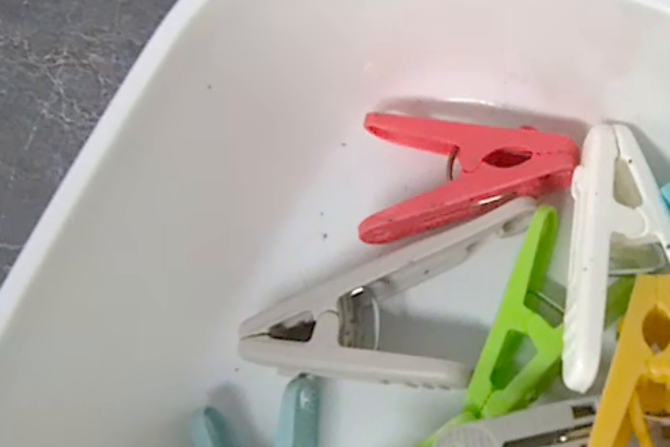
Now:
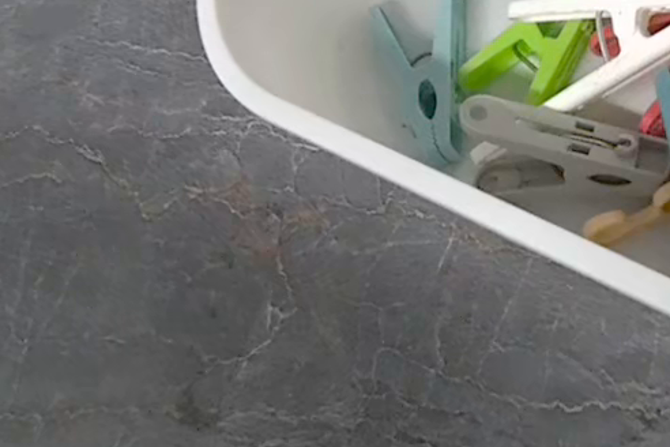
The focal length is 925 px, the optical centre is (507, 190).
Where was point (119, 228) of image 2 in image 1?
out of view
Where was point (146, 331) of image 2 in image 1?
out of view
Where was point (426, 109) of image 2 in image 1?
out of view
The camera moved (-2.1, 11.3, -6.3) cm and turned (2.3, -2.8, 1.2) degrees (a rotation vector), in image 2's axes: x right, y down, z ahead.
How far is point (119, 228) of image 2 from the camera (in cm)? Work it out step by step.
Same point in image 1: out of view, so can't triangulate
Depth ≈ 30.9 cm
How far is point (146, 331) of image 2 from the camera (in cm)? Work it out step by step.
Same point in image 1: out of view, so can't triangulate
Depth ≈ 29.1 cm
